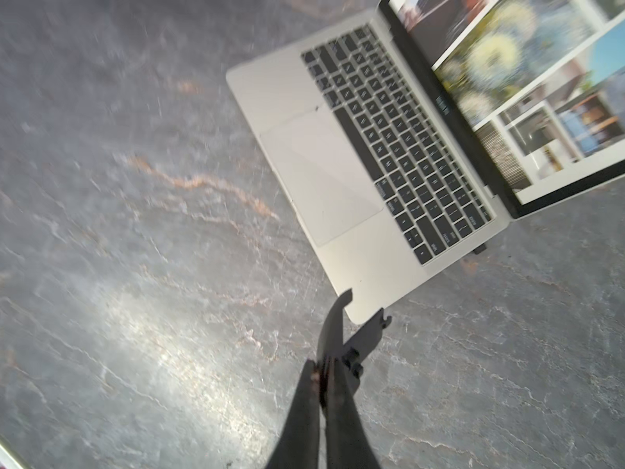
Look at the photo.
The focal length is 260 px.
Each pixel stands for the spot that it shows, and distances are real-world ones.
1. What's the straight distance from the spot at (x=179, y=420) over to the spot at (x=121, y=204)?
Approximately 210 mm.
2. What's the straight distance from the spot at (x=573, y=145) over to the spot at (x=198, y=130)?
Approximately 376 mm.
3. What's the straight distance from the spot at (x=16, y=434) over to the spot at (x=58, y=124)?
Approximately 285 mm.
